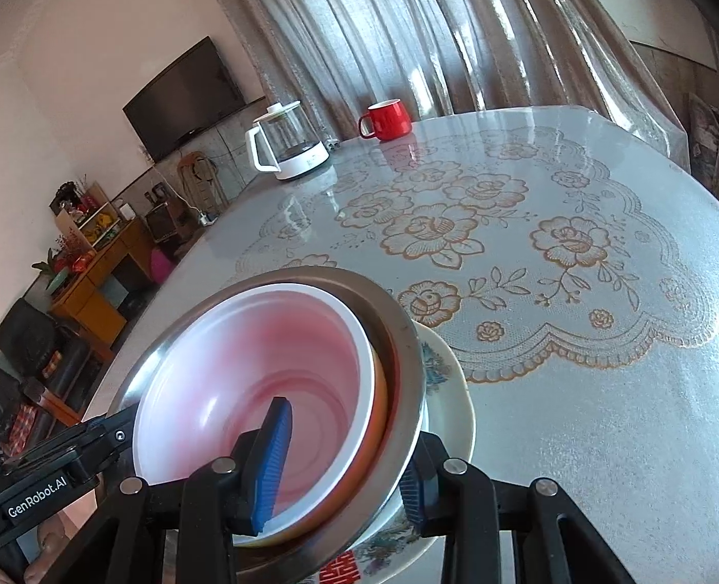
camera range to point (115, 109) (cm)	167
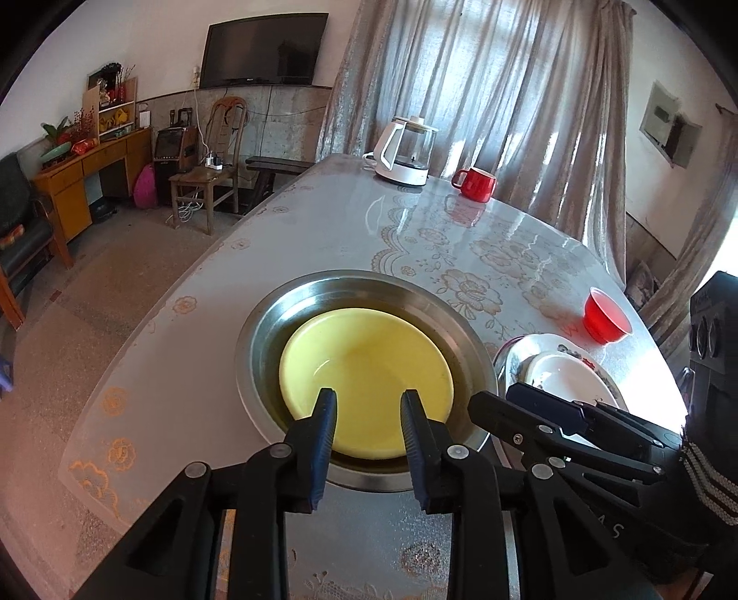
camera range to point (181, 259) (cm)	145
